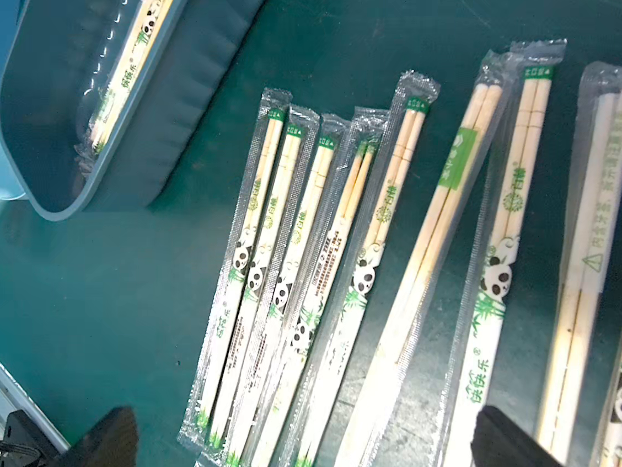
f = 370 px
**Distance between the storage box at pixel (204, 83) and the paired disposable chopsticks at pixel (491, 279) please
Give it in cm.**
20.5

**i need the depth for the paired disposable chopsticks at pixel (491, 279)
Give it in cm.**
17.4

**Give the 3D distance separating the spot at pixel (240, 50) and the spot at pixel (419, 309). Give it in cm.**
19.6

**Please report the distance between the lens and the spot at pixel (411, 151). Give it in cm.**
19.5

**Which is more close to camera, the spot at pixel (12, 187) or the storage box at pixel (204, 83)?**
storage box at pixel (204, 83)

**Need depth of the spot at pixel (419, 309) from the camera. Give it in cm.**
18.9

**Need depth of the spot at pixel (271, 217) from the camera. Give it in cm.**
23.4

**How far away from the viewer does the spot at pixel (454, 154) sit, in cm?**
18.3

